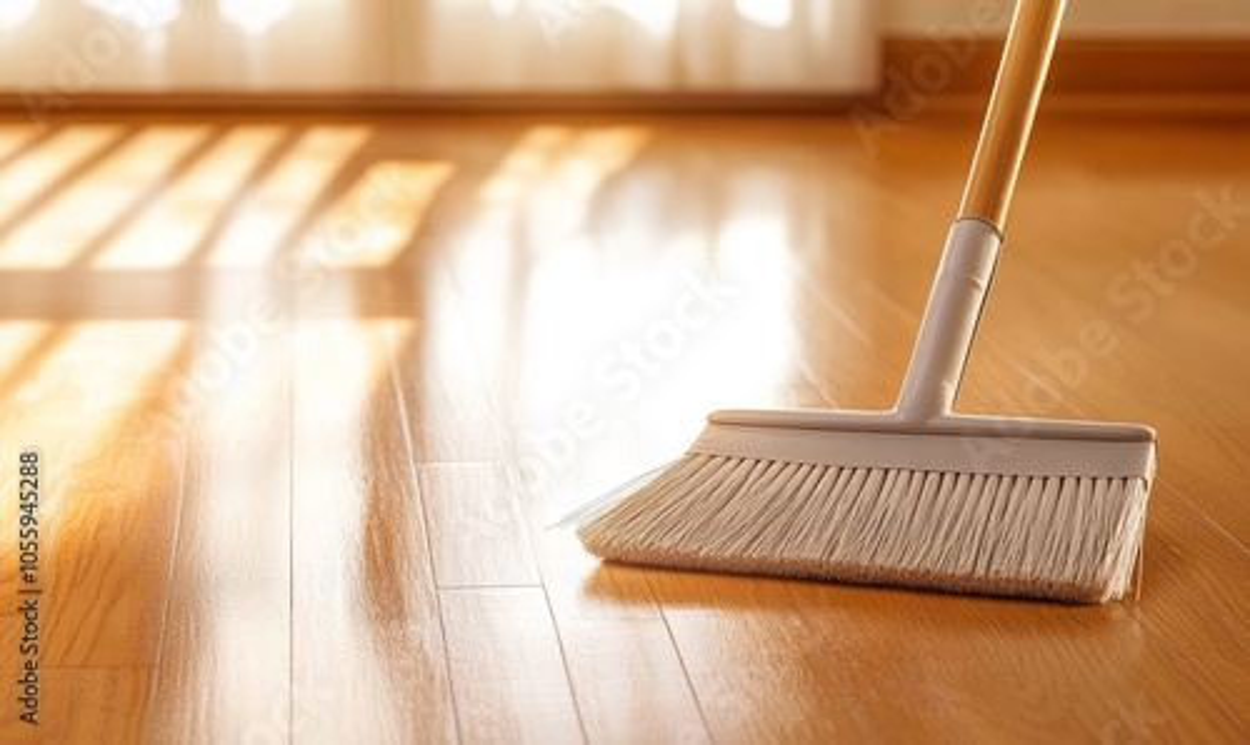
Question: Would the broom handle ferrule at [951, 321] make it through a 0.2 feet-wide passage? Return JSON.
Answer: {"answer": true}

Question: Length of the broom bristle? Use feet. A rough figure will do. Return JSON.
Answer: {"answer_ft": 1}

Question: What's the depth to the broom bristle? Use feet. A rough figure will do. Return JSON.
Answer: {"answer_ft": 5}

